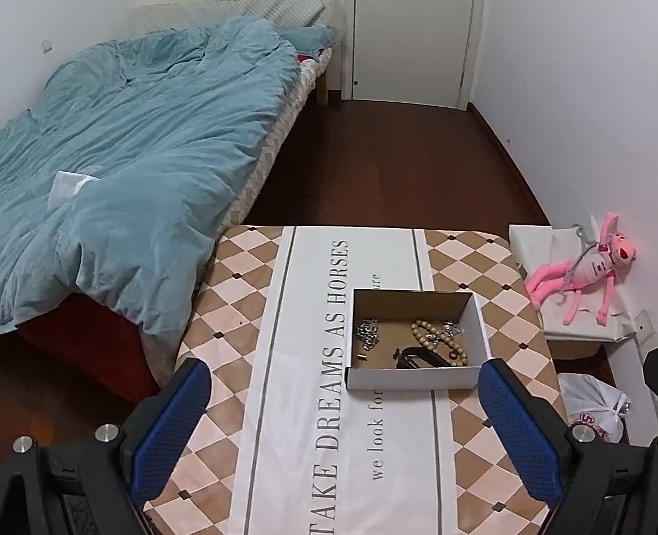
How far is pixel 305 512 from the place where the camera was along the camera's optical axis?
1.062 feet

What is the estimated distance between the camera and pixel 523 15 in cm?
117.0

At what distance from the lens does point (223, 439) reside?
385 mm

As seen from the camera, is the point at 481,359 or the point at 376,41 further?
the point at 376,41

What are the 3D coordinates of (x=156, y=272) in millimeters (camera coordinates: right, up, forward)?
(-250, -8, 452)

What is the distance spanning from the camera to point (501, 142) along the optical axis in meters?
1.72

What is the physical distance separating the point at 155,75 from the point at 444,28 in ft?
5.92

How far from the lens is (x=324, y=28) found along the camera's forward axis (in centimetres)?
169.6

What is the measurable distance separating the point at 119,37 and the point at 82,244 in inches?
90.24

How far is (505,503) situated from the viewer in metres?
0.31

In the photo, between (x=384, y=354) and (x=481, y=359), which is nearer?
(x=481, y=359)

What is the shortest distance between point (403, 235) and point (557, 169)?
39.25 inches

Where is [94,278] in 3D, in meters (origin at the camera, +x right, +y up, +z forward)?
(-0.342, -0.016, 0.415)

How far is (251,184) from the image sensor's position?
79.1 centimetres

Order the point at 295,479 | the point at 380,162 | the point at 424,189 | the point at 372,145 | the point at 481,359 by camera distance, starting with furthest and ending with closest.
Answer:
the point at 372,145
the point at 380,162
the point at 424,189
the point at 481,359
the point at 295,479

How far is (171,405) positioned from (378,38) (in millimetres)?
2439

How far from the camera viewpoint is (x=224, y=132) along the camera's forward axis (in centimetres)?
70.9

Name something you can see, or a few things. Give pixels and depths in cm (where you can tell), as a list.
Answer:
- bed (106,184): 47.0 cm
- wooden bead strand (436,339)
- table (356,470): 36.1 cm
- silver chain (369,332)
- black bracelet (414,357)
